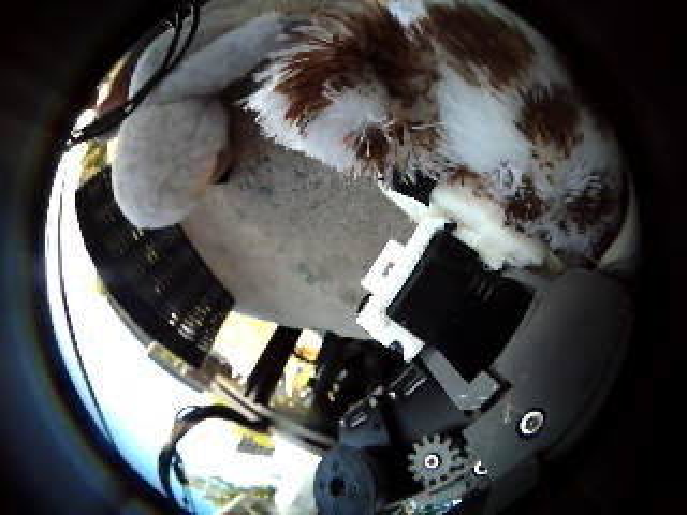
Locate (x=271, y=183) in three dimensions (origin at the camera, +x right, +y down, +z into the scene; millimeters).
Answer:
(-48, -48, 101)

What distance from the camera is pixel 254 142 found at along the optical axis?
85 mm

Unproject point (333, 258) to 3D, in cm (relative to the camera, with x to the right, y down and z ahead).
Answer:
(-0.7, 0.4, 12.9)

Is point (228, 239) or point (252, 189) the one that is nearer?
point (252, 189)

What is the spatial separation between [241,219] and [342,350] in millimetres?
383

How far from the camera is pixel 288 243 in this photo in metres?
0.132

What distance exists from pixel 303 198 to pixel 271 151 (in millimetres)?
37

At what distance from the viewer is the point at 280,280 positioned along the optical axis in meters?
0.172

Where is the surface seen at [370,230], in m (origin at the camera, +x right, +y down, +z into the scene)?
(0.018, -0.015, 0.105)

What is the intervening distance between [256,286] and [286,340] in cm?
20.0

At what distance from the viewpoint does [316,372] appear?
444 millimetres

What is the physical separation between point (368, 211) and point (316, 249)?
53 mm

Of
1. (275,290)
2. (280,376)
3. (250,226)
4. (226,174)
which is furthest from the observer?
(280,376)

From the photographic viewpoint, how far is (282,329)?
343 millimetres

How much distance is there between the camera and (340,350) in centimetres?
37.9

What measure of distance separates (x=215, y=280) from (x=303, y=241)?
0.213m

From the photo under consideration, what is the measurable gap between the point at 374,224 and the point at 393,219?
12 mm

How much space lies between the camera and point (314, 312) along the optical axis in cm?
19.8

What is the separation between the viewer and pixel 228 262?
0.184m

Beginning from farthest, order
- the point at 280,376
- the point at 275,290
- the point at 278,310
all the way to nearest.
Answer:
the point at 280,376 → the point at 278,310 → the point at 275,290

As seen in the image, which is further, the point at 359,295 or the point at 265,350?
the point at 265,350

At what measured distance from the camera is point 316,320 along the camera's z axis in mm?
214

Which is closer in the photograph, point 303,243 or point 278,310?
point 303,243
